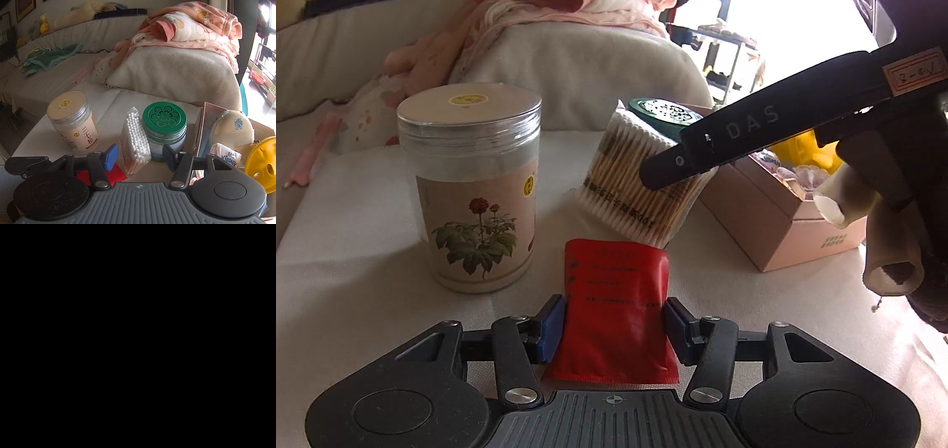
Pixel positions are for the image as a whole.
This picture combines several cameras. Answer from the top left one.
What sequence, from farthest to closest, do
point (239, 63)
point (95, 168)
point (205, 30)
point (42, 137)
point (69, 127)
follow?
point (239, 63), point (42, 137), point (205, 30), point (69, 127), point (95, 168)

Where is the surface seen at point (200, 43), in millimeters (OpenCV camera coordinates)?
(145, -174, 248)

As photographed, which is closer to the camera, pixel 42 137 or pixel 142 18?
pixel 42 137

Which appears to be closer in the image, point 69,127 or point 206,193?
point 206,193

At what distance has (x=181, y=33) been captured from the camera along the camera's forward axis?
0.738ft

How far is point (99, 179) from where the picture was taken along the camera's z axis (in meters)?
0.060

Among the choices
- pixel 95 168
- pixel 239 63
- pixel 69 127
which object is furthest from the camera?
pixel 239 63

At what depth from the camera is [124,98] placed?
0.341 meters

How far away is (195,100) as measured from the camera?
0.302 m

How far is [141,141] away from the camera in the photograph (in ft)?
0.538

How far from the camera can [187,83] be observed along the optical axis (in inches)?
11.09

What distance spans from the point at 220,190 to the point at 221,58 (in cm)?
30.9

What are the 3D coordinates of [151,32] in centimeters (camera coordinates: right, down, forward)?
(3.1, -21.7, 28.2)

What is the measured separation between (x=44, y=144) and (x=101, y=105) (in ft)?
0.592

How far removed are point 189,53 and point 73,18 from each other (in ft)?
3.489

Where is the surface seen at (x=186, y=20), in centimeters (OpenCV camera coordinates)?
(10.4, -21.4, 21.7)

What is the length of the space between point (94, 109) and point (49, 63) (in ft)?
2.633

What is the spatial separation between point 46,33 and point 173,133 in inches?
64.71

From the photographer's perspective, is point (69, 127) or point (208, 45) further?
point (208, 45)

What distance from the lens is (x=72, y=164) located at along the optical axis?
7.1cm

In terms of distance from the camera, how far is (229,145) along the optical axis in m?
0.175

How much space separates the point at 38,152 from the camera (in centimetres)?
22.3

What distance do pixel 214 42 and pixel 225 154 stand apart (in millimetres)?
265
